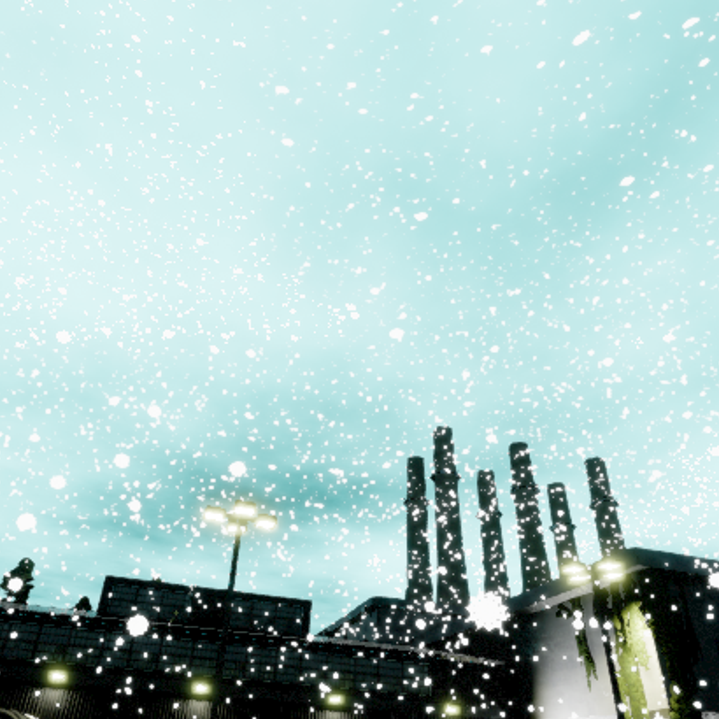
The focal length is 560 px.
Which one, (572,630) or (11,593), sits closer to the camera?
(572,630)

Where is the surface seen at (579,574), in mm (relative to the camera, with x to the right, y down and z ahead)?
(8849, 8889, 22247)

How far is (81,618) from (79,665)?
1943mm

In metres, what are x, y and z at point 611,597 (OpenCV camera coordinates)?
(10.82, 10.48, 23.72)

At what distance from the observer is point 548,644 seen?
2654 centimetres

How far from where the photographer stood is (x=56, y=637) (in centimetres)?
2210

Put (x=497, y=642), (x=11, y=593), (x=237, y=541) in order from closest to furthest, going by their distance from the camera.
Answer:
(x=237, y=541) → (x=497, y=642) → (x=11, y=593)

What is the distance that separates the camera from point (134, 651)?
74.6 feet

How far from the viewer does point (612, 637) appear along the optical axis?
2298 centimetres

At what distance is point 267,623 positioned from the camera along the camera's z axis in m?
28.0

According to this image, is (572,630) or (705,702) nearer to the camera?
(705,702)

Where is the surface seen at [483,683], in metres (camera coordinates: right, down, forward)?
(6.23, 16.57, 26.79)

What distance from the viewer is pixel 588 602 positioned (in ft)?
81.6

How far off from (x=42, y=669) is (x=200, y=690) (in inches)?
260

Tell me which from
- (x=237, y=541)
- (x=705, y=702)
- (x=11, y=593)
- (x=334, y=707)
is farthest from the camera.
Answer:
(x=11, y=593)

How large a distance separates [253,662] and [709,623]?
63.9ft

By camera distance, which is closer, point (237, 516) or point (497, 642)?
point (237, 516)

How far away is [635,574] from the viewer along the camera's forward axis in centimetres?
2223

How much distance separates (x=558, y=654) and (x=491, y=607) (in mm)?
27941

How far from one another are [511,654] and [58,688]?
22.1 meters

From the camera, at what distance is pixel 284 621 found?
28366mm

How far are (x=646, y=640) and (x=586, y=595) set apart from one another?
14.1ft

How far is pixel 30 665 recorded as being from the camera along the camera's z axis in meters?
21.1
